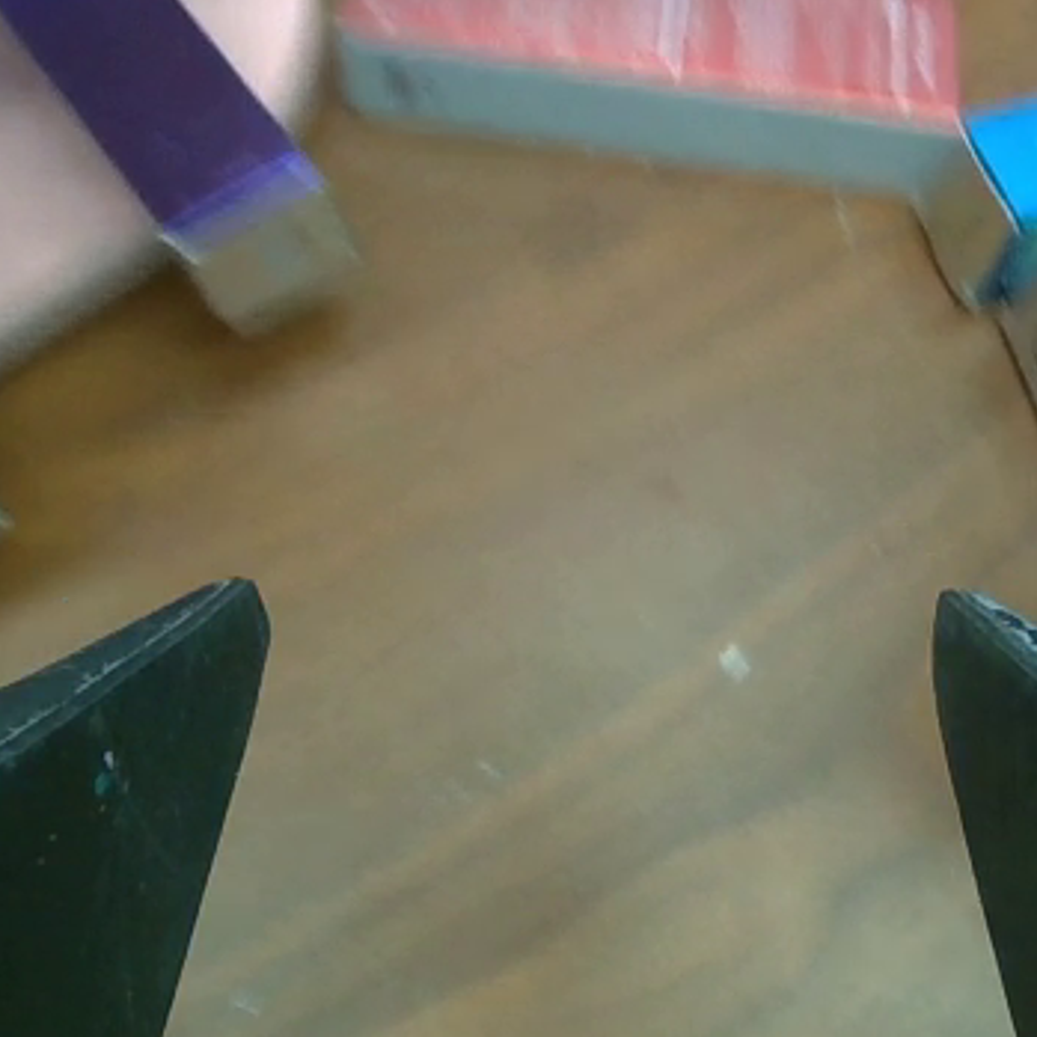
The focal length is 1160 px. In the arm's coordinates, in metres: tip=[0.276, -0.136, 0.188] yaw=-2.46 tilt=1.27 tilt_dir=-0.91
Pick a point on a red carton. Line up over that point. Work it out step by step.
Red carton: at (491, 25)
Going straight down, the gripper lands at: (557, 790)
Offset right in the image ≈ -0.029 m
Offset up in the image ≈ 0.219 m
Image right, in the arm's axes = (cos(yaw), sin(yaw)) = (cos(-2.46), sin(-2.46)) = (-0.777, -0.630)
Image up, in the arm's axes = (-sin(yaw), cos(yaw)) = (0.630, -0.777)
Move = offset right × image right + offset up × image up = -0.029 × (-0.777, -0.630) + 0.219 × (0.630, -0.777) = (0.161, -0.152) m
New position = tip + move = (0.276, -0.136) + (0.161, -0.152) = (0.437, -0.288) m
Length of the move = √(0.161² + (-0.152)²) = 0.221 m
Lined up before moving (within 0.02 m)? 0.221 ≥ 0.02, so no
